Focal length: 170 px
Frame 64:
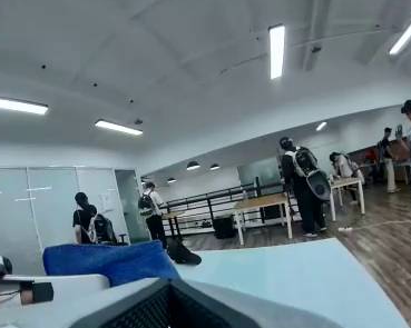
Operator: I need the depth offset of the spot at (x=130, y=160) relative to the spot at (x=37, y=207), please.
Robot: 2.60 m
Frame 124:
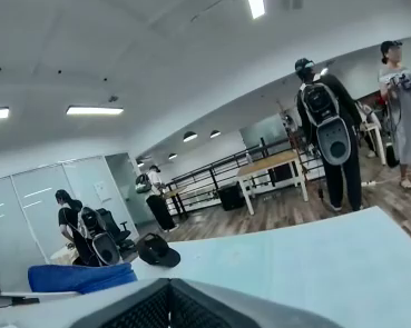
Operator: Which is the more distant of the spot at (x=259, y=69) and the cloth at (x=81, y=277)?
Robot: The spot at (x=259, y=69)
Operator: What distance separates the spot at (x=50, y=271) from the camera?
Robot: 0.12 m
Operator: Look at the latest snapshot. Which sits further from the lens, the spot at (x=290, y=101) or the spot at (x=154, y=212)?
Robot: The spot at (x=290, y=101)
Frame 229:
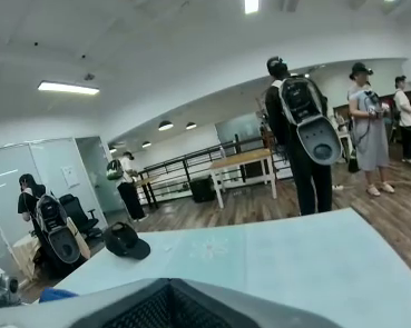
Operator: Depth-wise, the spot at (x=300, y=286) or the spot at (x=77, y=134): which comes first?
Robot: The spot at (x=300, y=286)
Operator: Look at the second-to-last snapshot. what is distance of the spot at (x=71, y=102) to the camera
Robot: 2.83 m
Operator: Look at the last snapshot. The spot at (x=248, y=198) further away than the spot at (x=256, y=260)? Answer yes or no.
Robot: Yes
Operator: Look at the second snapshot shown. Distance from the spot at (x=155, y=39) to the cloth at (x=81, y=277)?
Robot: 3.69 m
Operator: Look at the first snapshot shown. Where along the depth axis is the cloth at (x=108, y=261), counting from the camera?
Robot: 0.14 m
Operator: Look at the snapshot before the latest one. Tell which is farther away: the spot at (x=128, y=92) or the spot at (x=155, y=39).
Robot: The spot at (x=128, y=92)
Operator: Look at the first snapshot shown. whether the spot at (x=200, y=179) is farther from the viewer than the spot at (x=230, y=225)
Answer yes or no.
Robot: Yes
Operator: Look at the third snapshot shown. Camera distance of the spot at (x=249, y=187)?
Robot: 3.49 m
